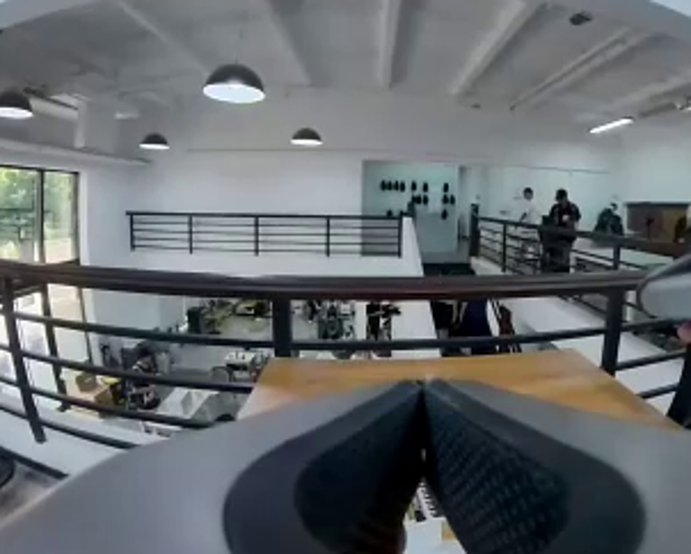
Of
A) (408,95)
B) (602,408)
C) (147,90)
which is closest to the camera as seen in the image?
(602,408)

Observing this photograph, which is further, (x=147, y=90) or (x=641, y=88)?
(x=147, y=90)

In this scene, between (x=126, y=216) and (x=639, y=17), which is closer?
(x=639, y=17)

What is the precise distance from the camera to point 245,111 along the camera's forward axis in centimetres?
663.2

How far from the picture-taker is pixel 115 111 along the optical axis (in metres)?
4.414

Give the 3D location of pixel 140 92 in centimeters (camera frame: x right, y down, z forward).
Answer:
(-385.1, -311.7, 545.0)

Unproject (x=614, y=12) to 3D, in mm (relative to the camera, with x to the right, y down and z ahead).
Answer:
(1135, -1139, 925)

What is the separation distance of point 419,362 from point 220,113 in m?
7.266

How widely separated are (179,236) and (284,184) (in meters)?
2.595

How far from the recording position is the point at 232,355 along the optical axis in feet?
24.748

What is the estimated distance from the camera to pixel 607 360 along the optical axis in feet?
3.855

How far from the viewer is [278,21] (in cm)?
365.7

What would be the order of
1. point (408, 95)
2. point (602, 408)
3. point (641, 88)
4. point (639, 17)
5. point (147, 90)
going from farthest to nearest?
point (408, 95)
point (147, 90)
point (641, 88)
point (639, 17)
point (602, 408)

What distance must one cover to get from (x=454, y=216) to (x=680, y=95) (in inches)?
196.21

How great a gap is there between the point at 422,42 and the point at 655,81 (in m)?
4.018

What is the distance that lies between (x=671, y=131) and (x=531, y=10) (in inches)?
165.47

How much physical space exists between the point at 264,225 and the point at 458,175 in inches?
168.94

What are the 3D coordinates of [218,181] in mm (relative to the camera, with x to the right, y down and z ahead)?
(-2709, -1908, 7063)

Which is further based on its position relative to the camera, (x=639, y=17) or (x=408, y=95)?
(x=408, y=95)

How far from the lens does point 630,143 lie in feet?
17.401

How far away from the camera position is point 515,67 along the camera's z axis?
15.024 feet

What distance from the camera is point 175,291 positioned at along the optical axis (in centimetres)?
124.0

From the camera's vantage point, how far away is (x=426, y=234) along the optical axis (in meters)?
7.275
